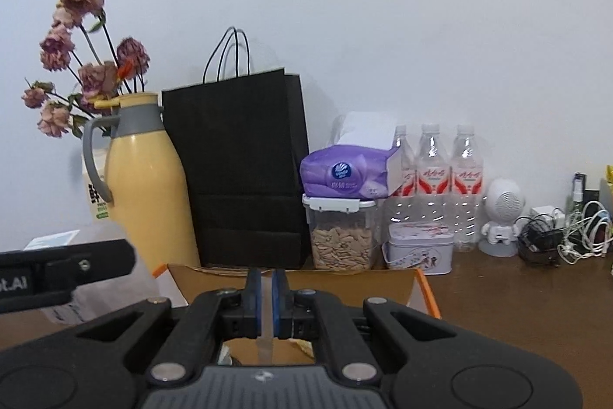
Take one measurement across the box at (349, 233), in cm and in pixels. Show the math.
Real size: about 10.3 cm
Edges: (310, 232), (375, 234)
Size in the image = sqrt((375 - 310)^2 + (234 - 232)^2) = 65 px
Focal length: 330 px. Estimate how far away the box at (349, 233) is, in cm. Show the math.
Distance = focal length * real size / size in the image = 330 * 10.3 / 65 = 52.3 cm
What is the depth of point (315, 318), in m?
0.09
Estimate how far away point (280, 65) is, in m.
0.59
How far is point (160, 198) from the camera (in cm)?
47.0
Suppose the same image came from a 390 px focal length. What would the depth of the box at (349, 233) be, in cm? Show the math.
Distance = focal length * real size / size in the image = 390 * 10.3 / 65 = 61.8 cm
